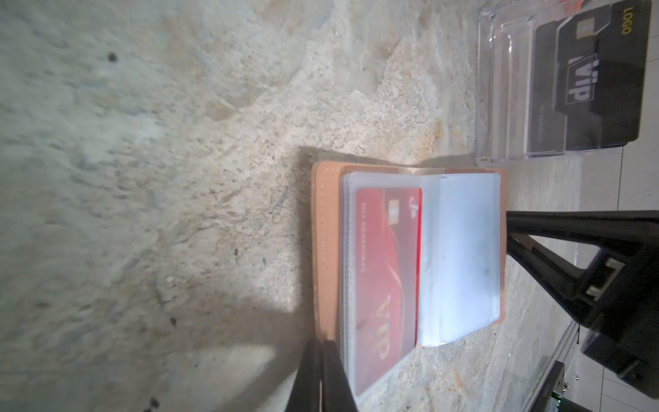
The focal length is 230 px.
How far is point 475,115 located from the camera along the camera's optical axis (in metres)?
0.173

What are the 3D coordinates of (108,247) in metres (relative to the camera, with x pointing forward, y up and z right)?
(0.058, -0.007, -0.053)

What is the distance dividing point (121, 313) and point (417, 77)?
6.29 inches

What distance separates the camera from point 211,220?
7.2 centimetres

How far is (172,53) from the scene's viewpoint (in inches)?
2.50

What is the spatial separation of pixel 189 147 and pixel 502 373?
34.9 centimetres

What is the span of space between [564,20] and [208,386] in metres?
0.295

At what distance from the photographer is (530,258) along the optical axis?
177 mm

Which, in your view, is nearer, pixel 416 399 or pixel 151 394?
pixel 151 394

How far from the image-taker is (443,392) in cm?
17.3

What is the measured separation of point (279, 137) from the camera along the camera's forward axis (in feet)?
0.273

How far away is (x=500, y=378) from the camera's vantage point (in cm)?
24.9

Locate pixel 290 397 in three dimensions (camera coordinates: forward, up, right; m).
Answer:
(0.064, -0.047, -0.008)

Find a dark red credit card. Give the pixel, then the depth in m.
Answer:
[387, 267], 0.105 m

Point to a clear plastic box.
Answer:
(499, 89)

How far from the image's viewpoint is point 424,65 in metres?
0.132

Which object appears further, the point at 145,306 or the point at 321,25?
the point at 321,25

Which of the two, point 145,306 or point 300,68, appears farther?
point 300,68
